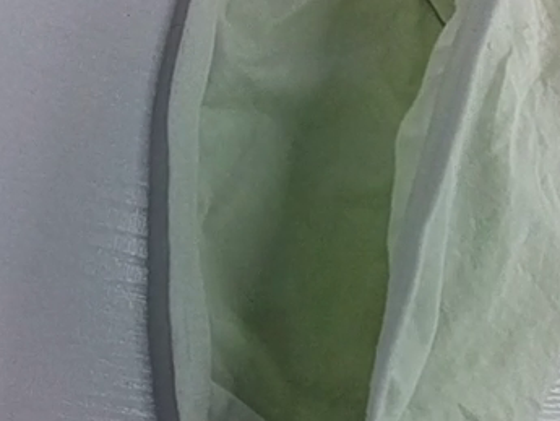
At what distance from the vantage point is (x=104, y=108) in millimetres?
112

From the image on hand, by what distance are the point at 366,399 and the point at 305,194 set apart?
0.048 meters

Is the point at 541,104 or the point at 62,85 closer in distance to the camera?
the point at 62,85

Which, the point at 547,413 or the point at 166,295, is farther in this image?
the point at 547,413

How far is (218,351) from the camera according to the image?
11.3cm

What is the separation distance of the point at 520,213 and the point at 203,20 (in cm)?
9.5

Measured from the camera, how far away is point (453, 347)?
123 mm

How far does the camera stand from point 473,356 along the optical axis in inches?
4.92

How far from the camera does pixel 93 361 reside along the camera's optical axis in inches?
4.09

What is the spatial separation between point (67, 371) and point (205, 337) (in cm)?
2.9

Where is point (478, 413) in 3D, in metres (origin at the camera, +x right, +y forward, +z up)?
(0.048, 0.123, -0.050)

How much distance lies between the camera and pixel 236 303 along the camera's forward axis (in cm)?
11.6

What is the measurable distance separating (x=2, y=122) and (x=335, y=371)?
88mm

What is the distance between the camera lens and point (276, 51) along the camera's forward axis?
13.0 cm

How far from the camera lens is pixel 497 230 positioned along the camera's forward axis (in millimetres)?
134

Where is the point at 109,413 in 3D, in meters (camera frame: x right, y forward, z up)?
(-0.035, 0.104, -0.040)

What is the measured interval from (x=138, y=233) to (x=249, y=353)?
0.112ft

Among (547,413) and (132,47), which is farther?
(547,413)

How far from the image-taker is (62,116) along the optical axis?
0.355ft

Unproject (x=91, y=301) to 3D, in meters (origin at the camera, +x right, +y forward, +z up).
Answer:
(-0.038, 0.106, -0.018)
